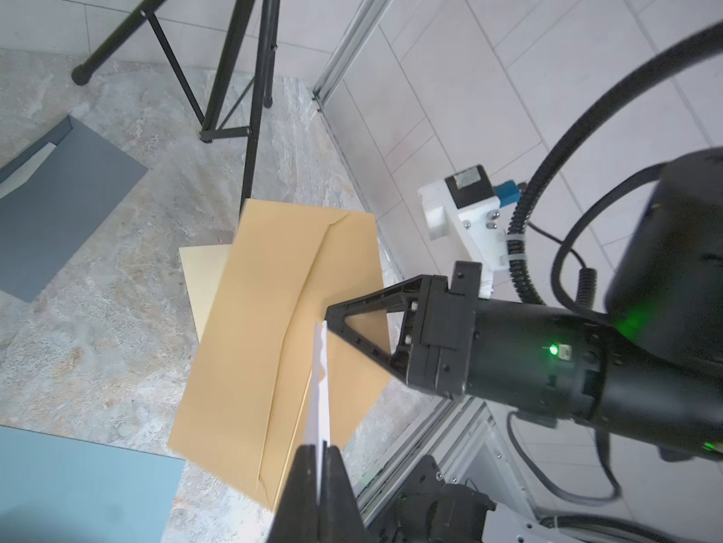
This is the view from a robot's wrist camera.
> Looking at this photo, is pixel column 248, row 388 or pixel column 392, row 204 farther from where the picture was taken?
Pixel column 392, row 204.
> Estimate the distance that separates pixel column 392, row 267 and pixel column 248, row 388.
46.4 centimeters.
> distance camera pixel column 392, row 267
66.3 centimeters.
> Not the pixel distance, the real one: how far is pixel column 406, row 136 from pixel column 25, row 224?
61.9 centimeters.
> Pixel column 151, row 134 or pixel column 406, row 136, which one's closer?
Pixel column 151, row 134.
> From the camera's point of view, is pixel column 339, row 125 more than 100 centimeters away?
No.
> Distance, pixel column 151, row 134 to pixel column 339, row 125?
43.3 centimeters.
